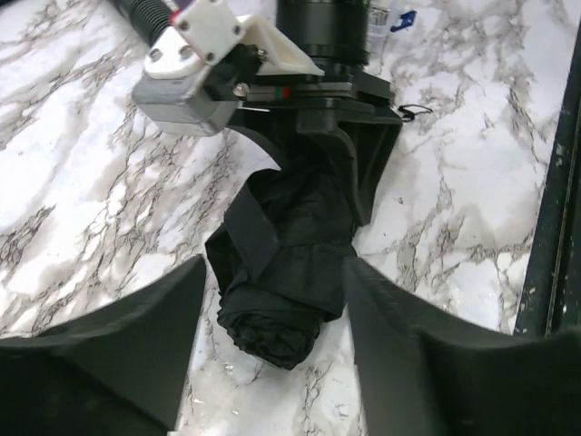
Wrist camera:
Distance between the umbrella @ 282,273 and the surface at 542,312 please
Roughly is fine.
=> ~0.20 m.
Quick check: how far is the surface at 69,181 from the surface at 551,160? Roughly is fine.
=> ~0.44 m.
Along the viewing direction, how far away is the umbrella @ 282,273? Roughly is fine.
=> ~0.21 m.
Is the surface at 220,187 more than 0.23 m from where the picture was taken? Yes or no?
=> Yes.
Distance, the surface at 43,43 to the surface at 48,14? Roughly is fine.
=> ~0.06 m.
How much farther into the scene does the surface at 48,14 lie than the surface at 551,160? Roughly is fine.
=> ~0.14 m.
dist the surface at 62,267 to the surface at 220,187? Roughly is fine.
=> ~0.14 m.
Camera-to-surface at 62,267 range? Roughly is fine.
=> ~0.28 m.
